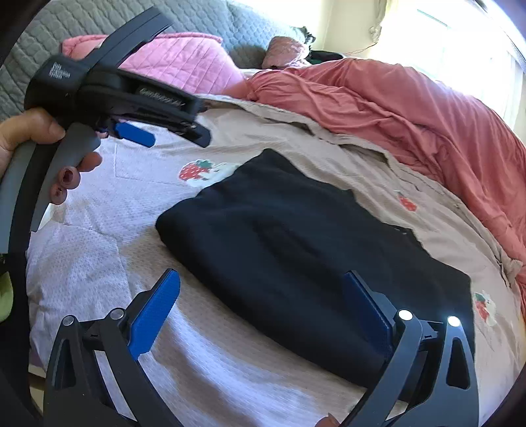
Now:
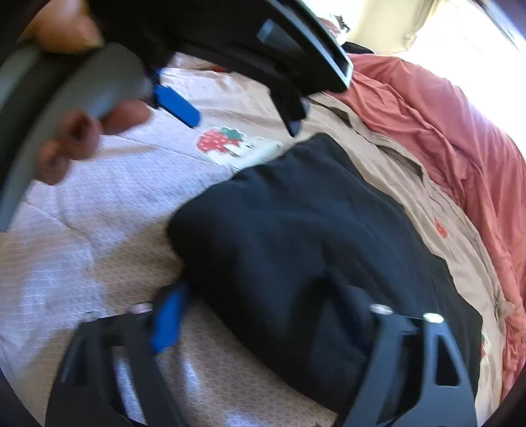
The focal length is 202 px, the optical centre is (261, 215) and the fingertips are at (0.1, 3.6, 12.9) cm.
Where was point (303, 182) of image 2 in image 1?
[247, 187]
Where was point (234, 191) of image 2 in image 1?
[191, 201]
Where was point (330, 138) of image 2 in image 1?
[273, 151]
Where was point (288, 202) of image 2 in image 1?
[234, 203]
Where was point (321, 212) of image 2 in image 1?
[259, 206]
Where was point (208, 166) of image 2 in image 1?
[187, 189]
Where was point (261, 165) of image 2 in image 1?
[218, 181]
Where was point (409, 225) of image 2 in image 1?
[348, 203]
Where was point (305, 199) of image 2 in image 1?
[248, 199]
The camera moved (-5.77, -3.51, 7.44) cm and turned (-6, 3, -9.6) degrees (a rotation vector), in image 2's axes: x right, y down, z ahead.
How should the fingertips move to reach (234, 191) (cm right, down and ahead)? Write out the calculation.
Same point in image 1: (191, 201)
Lens distortion: small
Corrected for the turn = (191, 201) rotated by (6, -3, 9.6) degrees = (183, 166)
Disparity in x = 183 - 234 = -51 px
Pixels from centre = 183 - 261 = -78 px
Depth = (focal length * move right - pixels from centre * move ahead) / disparity = (202 * (-5.77) - (-78) * 7.44) / (-51) = (-1165.54 - (-580.32)) / (-51) = -585.22 / (-51) = 11.5 cm
Right of the camera = (x - centre x) * depth / focal length = (234 - 261) * 11.5 / 202 = -1.5 cm
Down from the camera = (y - centre y) * depth / focal length = (191 - 215) * 11.5 / 202 = -1.4 cm
From the fingertips = (right, down, depth) - fingertips = (-1.5, -1.4, 11.5) - (0.1, 3.6, 12.9) = (-1.6, -5.0, -1.4) cm
Is that point where the fingertips would close? no
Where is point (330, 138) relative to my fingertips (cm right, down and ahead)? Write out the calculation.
Same point in image 1: (273, 151)
Lens distortion: too large to triangulate
Depth by eye: about 21.5 cm
Right of the camera: about 8.2 cm
Down from the camera: about -9.2 cm
From the fingertips = (right, down, depth) - fingertips = (8.2, -9.2, 21.5) - (0.1, 3.6, 12.9) = (8.1, -12.8, 8.6) cm
Is that point where the fingertips would close? no
